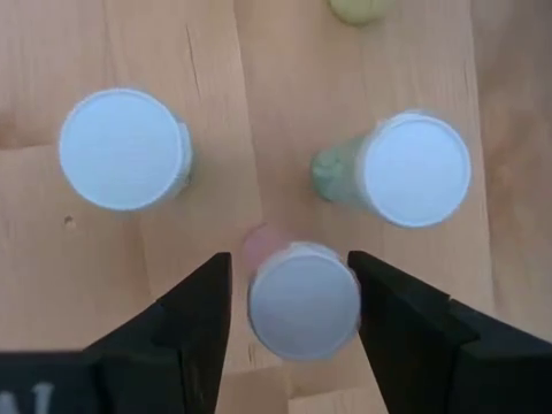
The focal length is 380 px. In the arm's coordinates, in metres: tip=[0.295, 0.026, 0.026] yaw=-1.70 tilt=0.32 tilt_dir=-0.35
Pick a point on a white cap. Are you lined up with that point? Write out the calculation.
White cap: at (125, 143)
Going straight down, the gripper lands at: (292, 271)
Error right in the picture ~ -0.040 m
Error up in the picture ~ 0.033 m
Picture right, in the arm's axes = (cos(yaw), sin(yaw)) = (cos(-1.70), sin(-1.70)) = (-0.129, -0.992)
Picture up, in the arm's axes = (-sin(yaw), cos(yaw)) = (0.992, -0.129)
Move = error right * picture right + error up * picture up = -0.040 * (-0.129, -0.992) + 0.033 * (0.992, -0.129) = (0.038, 0.035) m
New position = tip + move = (0.295, 0.026) + (0.038, 0.035) = (0.333, 0.061) m
Length of the move = sqrt(0.038**2 + 0.035**2) = 0.052 m
Lined up (within 0.02 m)? 0.052 >= 0.02, so no
